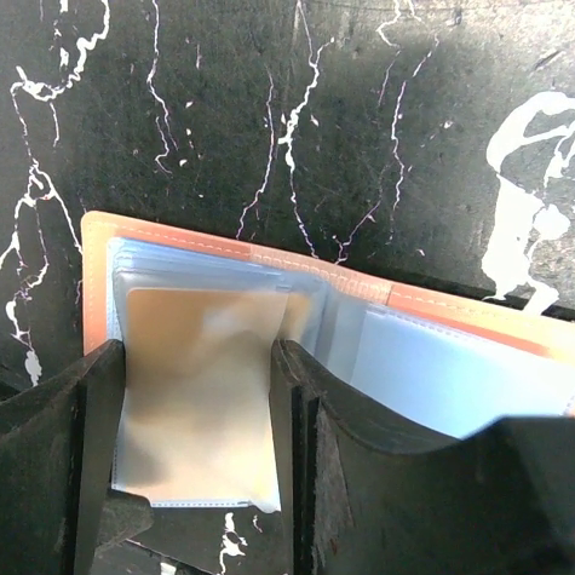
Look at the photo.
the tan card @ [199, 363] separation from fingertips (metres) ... 0.005
